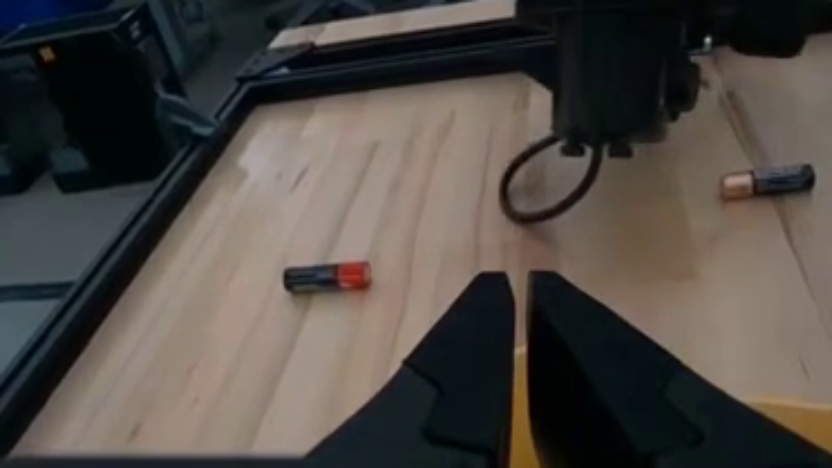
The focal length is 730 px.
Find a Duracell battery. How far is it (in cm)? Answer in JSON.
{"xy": [766, 182], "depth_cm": 40.0}
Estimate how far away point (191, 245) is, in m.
0.484
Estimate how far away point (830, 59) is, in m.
0.516
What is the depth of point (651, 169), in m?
0.448
